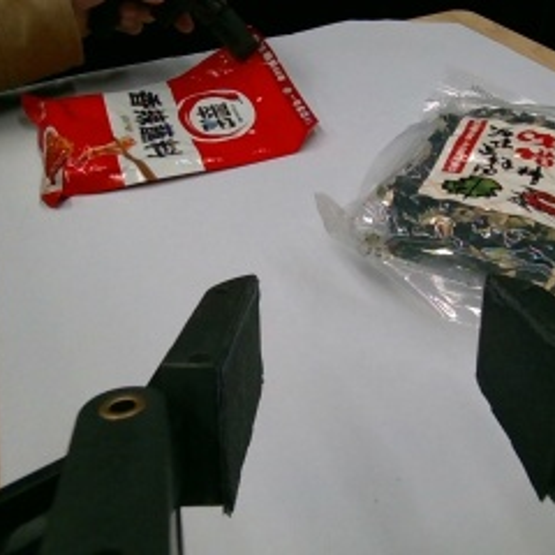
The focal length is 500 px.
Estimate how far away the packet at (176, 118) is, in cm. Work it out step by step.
Actual span ≈ 20.2 cm
Edge pixels: (43, 150), (297, 90)
Span in the image = √((297 − 43)² + (150 − 90)²) = 261 px
Depth = focal length × actual span ÷ span in the image = 500 × 20.2 ÷ 261 = 38.7 cm
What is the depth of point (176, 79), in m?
0.46
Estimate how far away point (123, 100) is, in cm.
42.5
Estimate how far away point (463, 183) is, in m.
0.32
